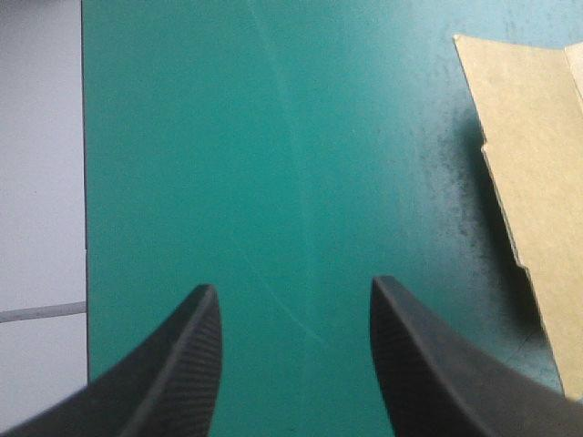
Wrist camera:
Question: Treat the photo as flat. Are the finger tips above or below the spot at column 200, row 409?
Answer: In the photo, the finger tips are above the spot at column 200, row 409.

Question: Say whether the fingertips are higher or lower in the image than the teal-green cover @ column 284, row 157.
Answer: In the image, the fingertips appear lower than the teal-green cover @ column 284, row 157.

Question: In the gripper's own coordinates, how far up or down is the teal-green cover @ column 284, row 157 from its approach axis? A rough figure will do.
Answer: In the end effector's frame, the vertical correction needed to align with the teal-green cover @ column 284, row 157 is 2 centimeters down.

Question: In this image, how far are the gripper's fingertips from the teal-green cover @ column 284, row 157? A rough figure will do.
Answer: Measured at the fingertips, my distance to the teal-green cover @ column 284, row 157 is 23 centimeters.

